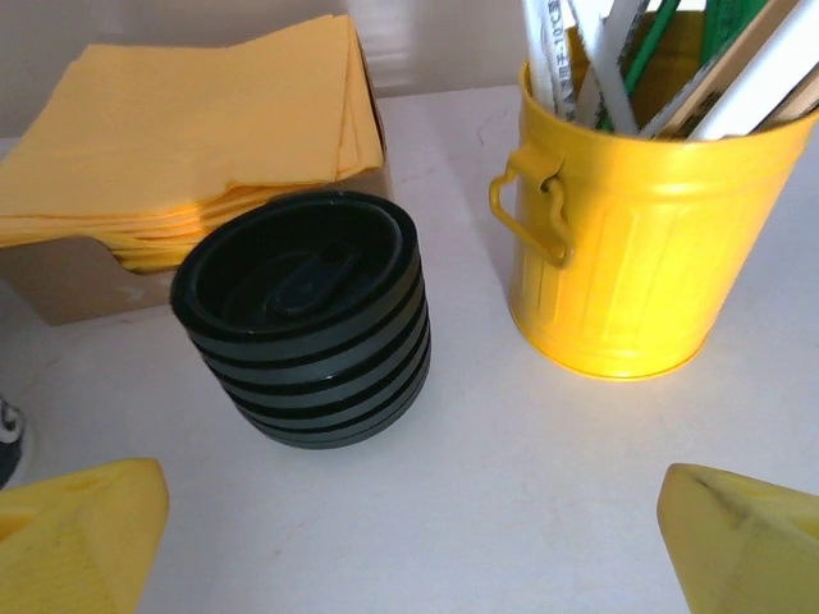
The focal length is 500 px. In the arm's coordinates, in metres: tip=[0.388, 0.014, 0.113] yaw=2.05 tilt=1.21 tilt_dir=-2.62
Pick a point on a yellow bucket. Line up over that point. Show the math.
Yellow bucket: at (627, 256)
Where the gripper would land: (446, 606)
Offset right in the picture ≈ 0.067 m
Offset up in the picture ≈ 0.085 m
Picture right, in the arm's axes = (cos(yaw), sin(yaw)) = (cos(2.05), sin(2.05)) = (-0.461, 0.887)
Picture up, in the arm's axes = (-sin(yaw), cos(yaw)) = (-0.887, -0.461)
Move = offset right · picture right + offset up · picture up = 0.067 · (-0.461, 0.887) + 0.085 · (-0.887, -0.461) = (-0.106, 0.020) m
Goal = tip + move = (0.388, 0.014) + (-0.106, 0.020) = (0.282, 0.034) m
Length of the move = √((-0.106)² + 0.020²) = 0.108 m
Lined up to begin with (within 0.02 m)? 0.108 ≥ 0.02, so no
